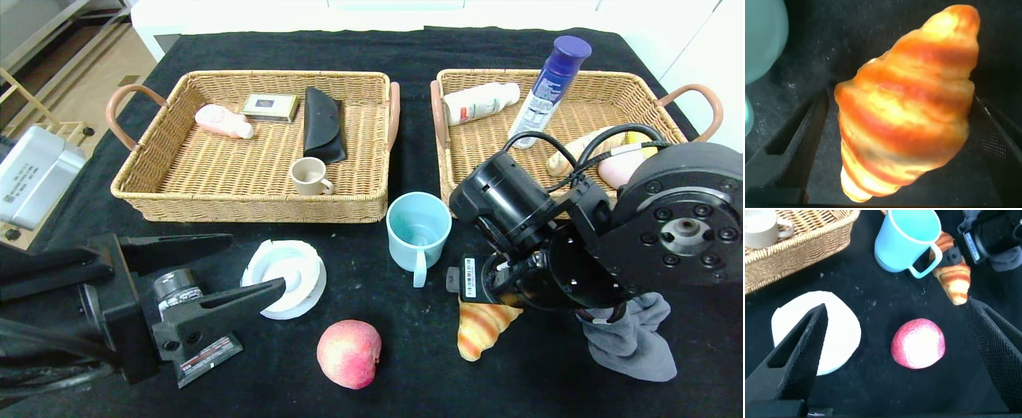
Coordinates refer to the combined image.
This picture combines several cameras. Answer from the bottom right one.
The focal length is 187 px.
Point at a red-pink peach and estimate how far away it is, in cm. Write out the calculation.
Pixel: (918, 344)
Opposite edges: (892, 356), (942, 332)
Apparent span = sqrt((942 - 892)**2 + (356 - 332)**2) = 55 px
Actual span ~ 7.5 cm
Distance from the camera = focal length * actual span / apparent span = 187 * 7.5 / 55 = 25.5 cm
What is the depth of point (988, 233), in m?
0.27
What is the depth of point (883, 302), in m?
0.30
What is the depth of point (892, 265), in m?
0.30
